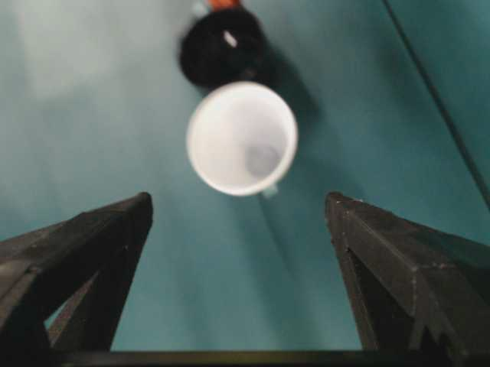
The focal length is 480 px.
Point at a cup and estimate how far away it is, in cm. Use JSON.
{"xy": [242, 131], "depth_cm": 39.5}
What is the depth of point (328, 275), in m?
0.379
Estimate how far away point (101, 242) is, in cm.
8.9
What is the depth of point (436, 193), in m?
0.370
